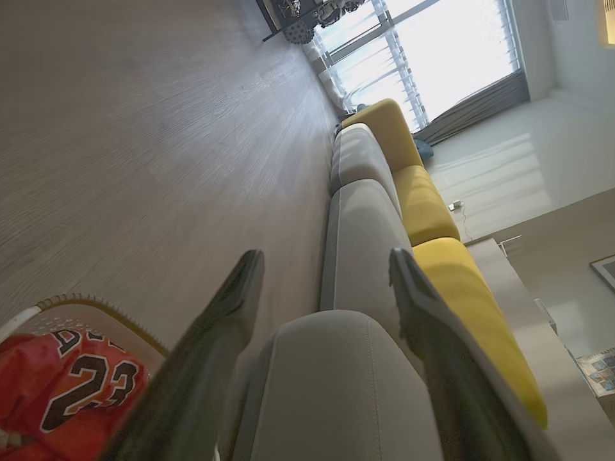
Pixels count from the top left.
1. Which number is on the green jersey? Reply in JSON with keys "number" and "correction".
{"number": "23", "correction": "The jersey is red, not green."}
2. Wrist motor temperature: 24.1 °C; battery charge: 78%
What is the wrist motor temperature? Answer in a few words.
24.1 °C
3. Check which of the surface at (464, 66) and the surface at (573, 384) is farther from the camera.
I think the surface at (464, 66).
4. What's the camera's distance to the clothing at (54, 391)?
I'd say 13.1 inches.
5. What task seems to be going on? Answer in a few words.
Collecting laundry in a basket
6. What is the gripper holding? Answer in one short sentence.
The gripper isn't holding anything.
